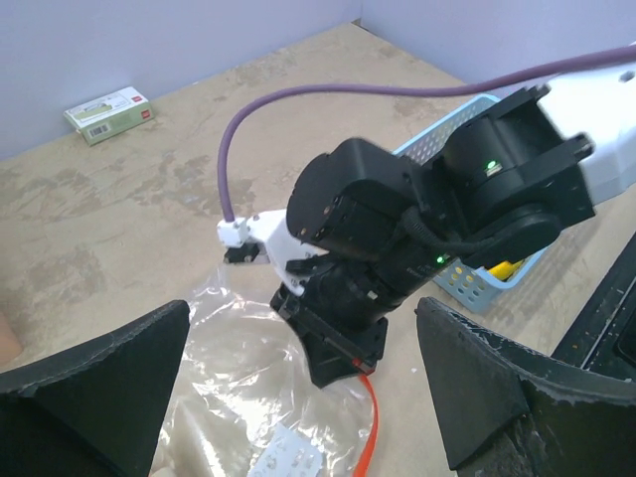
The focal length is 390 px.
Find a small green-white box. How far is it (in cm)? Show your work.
Pixel: (122, 109)
Edges: (75, 129), (147, 98)
Apparent size = √((147 - 75)² + (129 - 98)²) = 78 px
Physical size ≈ 11.4 cm
Distance from the camera = focal length · physical size / apparent size = 390 · 11.4 / 78 = 57.0 cm
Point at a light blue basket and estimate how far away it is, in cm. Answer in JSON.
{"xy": [471, 287], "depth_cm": 42.7}
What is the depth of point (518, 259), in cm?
22.7
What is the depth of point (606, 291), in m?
0.490
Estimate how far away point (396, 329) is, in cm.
44.1
